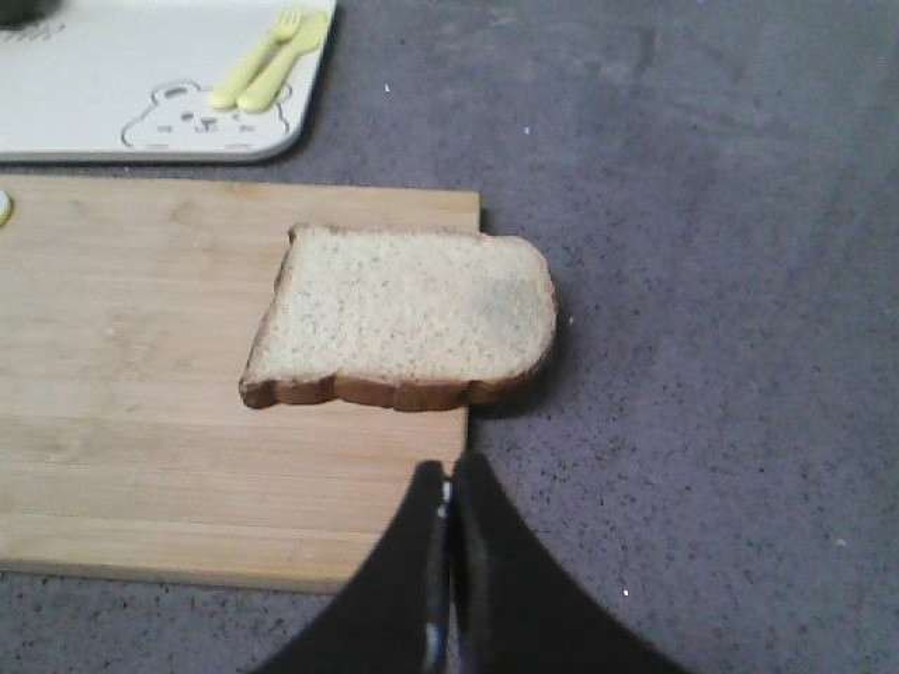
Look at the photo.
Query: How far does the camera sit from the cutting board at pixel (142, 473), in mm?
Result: Close to 291 mm.
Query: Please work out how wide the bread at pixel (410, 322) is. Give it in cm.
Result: roughly 13.6 cm
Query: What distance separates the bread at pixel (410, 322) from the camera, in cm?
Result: Roughly 32.3 cm.
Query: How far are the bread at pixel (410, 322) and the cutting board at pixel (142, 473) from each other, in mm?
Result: ~131 mm
